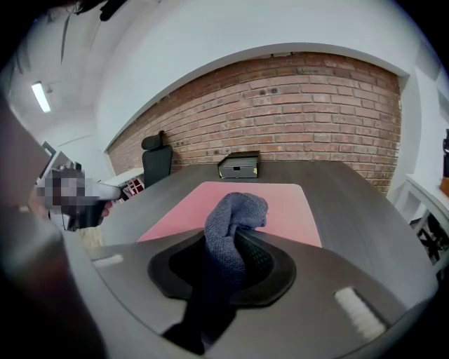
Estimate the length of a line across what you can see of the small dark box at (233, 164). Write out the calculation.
Real size ≈ 21.0 cm
Opposite edges: (218, 164), (258, 164)
Size in the image = 258 − 218 = 40 px
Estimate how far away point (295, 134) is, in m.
0.55
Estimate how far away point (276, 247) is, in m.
0.06
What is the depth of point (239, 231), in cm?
9.0
